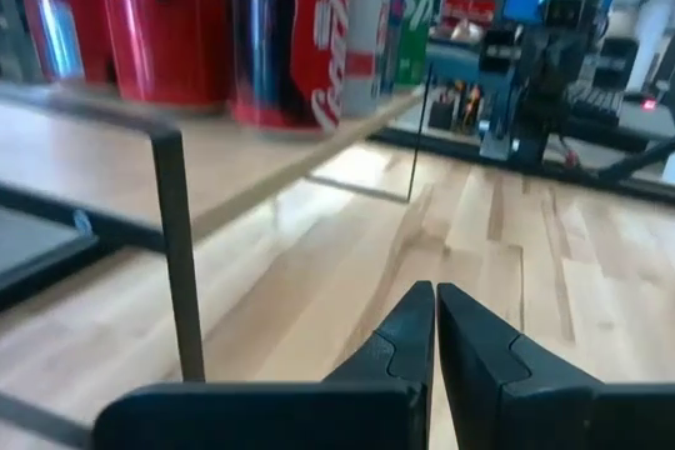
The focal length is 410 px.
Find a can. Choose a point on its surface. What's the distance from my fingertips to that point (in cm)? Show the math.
Where the fingertips would meet: at (435, 300), depth ≈ 11.0 cm
Can: at (290, 31), depth ≈ 20.1 cm
Ahead = object depth − fingertip depth = 20.1 − 11.0 = 9.1 cm
Right of the fingertips ≈ -6.4 cm
Down from the fingertips ≈ -11.7 cm
Straight-line distance = √(ahead² + right² + down²) = √(9.1² + (-6.4)² + (-11.7)²) = 16.1 cm
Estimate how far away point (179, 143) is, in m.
0.124
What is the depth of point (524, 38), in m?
0.516
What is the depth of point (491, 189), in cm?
63.2
